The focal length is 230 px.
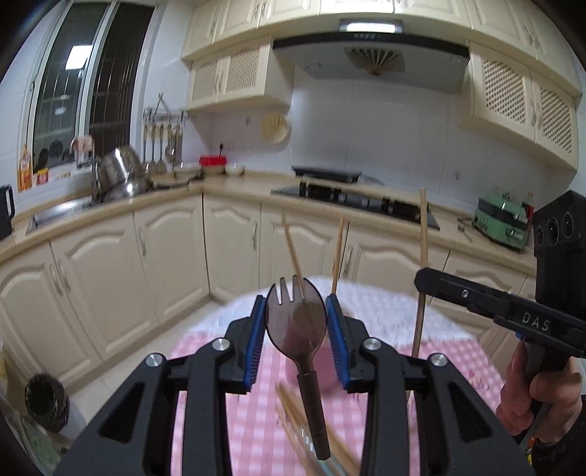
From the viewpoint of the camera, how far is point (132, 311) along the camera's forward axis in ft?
2.888

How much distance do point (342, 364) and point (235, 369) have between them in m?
0.038

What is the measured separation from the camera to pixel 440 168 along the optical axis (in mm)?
1051

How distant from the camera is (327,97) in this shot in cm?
120.7

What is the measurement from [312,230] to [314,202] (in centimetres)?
11.6

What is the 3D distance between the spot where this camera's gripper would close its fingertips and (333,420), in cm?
20.9

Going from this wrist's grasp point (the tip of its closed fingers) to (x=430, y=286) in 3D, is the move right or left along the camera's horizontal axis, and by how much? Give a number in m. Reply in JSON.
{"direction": "right", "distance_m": 0.095}

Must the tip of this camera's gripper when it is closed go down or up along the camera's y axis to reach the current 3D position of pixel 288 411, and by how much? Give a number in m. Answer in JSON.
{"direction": "down", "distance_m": 0.170}

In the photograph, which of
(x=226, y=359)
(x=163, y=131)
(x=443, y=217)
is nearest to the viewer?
(x=226, y=359)

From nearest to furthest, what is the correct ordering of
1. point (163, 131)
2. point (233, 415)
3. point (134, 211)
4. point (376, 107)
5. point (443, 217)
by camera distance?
1. point (233, 415)
2. point (134, 211)
3. point (443, 217)
4. point (376, 107)
5. point (163, 131)

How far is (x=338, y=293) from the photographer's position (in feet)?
1.559

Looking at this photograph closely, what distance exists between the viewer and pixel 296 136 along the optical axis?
1391 millimetres

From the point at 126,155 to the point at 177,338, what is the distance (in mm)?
1067

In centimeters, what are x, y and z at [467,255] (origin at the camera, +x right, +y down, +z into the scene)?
(63.2, 3.6, 64.9)

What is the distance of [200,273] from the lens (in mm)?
1300

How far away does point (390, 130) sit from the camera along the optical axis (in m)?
1.116

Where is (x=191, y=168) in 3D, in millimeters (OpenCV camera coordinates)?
(-735, -545, 1411)

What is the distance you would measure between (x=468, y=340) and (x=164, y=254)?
1249 mm

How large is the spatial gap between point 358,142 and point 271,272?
0.917 meters

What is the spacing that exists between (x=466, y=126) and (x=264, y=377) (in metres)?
1.432

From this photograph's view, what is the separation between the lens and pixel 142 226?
2.836 ft

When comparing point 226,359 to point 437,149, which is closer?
point 226,359

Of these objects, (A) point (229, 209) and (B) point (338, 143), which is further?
(B) point (338, 143)

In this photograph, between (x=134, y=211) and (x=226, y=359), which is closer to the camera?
(x=226, y=359)

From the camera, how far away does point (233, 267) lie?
123.0 cm

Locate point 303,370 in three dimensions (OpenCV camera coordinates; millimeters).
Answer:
(4, 66, 105)

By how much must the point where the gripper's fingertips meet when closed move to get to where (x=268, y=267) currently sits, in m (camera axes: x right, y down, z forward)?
(-0.133, 0.075, 0.973)
